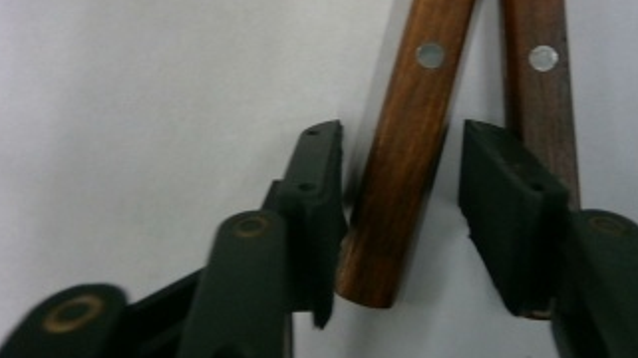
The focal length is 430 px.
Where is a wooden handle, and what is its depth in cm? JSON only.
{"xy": [404, 154], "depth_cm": 10.1}
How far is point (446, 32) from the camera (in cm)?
9.9
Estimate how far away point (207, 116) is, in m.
0.112
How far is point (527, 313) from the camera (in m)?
0.075
